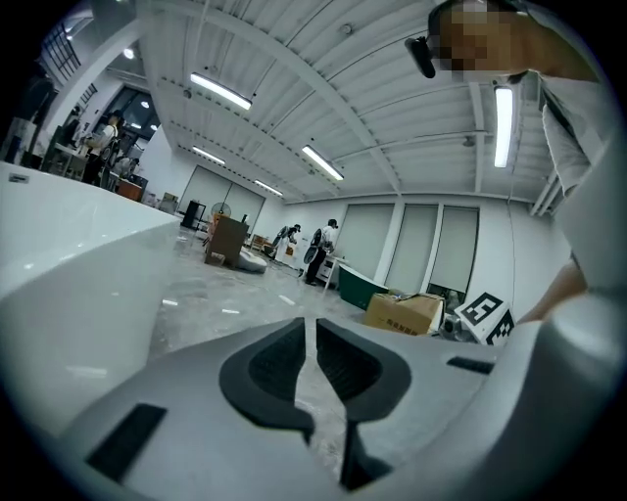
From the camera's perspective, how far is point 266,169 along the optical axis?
184.55 inches

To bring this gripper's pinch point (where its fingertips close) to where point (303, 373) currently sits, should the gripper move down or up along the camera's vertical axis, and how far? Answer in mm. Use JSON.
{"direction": "down", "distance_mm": 662}

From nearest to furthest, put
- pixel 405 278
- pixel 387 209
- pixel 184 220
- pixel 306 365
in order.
pixel 306 365 → pixel 405 278 → pixel 387 209 → pixel 184 220

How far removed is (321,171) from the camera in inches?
152.57

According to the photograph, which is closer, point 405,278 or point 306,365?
point 306,365

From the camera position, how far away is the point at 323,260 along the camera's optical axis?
381.2 cm

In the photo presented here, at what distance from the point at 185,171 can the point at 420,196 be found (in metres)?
7.38

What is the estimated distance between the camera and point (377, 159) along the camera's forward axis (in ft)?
7.96

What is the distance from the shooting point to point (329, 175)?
3.98 meters

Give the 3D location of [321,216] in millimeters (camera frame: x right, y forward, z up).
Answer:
(349, 5213, 1105)

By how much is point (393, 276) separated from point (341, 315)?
6.220 ft

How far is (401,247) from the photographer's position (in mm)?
3167

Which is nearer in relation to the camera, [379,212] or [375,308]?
[375,308]

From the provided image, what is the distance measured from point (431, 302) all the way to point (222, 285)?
2.26m

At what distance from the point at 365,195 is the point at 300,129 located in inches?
102.20

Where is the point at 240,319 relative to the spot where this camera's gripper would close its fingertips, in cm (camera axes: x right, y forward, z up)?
(-55.7, 89.7, -50.1)

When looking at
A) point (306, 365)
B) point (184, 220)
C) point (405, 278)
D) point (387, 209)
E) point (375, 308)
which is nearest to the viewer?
point (306, 365)

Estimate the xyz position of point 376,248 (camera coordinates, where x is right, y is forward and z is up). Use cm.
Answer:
(165.6, 361.4, -1.3)

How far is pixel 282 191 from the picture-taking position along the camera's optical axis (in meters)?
5.53

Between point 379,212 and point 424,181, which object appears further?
point 379,212

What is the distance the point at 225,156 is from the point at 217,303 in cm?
484.6

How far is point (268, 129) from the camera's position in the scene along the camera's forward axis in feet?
8.87

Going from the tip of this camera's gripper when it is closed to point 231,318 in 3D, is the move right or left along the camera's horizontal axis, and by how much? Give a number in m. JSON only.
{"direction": "left", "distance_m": 0.611}

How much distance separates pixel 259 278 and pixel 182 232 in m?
3.32

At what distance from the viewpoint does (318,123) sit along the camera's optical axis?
7.349 feet

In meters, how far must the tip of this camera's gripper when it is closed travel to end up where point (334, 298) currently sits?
2.87

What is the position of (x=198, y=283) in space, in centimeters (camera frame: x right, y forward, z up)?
(-114.4, 125.7, -36.2)
